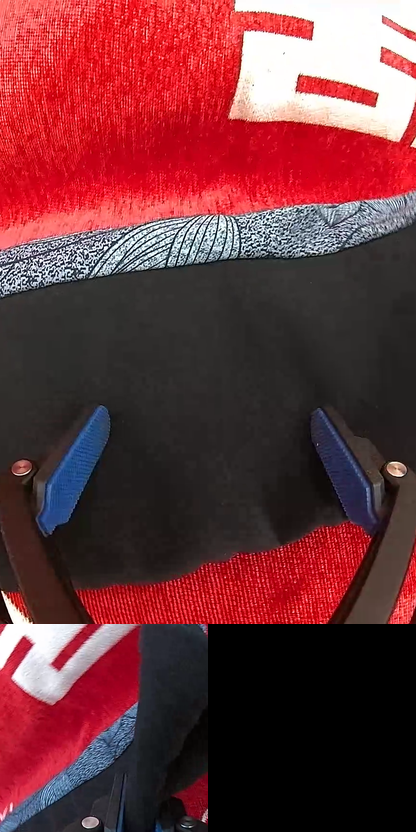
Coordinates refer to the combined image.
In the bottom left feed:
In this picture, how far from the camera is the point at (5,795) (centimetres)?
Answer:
Maybe 42.5 cm.
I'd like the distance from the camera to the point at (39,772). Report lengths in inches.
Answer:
Roughly 14.2 in from the viewpoint.
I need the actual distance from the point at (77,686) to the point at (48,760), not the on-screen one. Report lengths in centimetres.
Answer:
Estimated: 14.5 cm.
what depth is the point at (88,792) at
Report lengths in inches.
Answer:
I'd estimate 9.2 in.
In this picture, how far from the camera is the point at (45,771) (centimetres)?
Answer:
Roughly 35.2 cm.
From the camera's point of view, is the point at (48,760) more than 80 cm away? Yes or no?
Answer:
No
